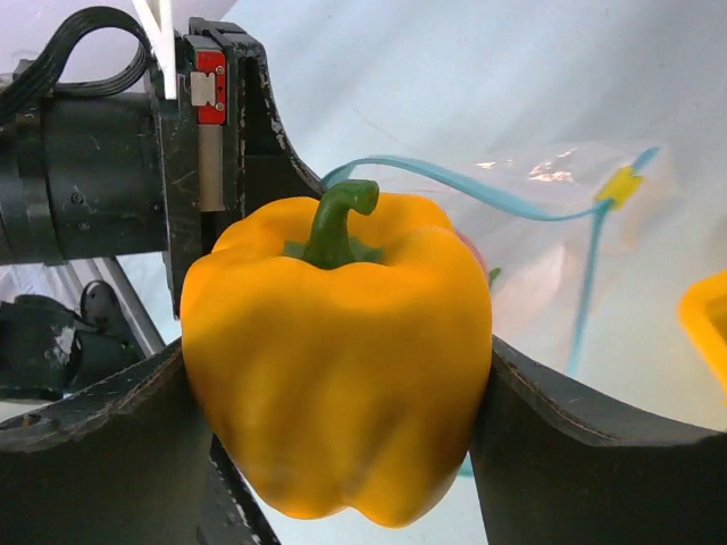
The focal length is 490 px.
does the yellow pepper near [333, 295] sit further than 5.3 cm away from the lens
yes
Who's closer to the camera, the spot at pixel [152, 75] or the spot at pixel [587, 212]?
the spot at pixel [152, 75]
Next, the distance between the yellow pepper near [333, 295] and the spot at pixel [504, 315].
29.5 cm
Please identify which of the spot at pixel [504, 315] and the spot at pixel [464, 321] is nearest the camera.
the spot at pixel [464, 321]
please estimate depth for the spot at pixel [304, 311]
9.7 cm
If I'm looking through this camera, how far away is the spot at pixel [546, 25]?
42.2 cm
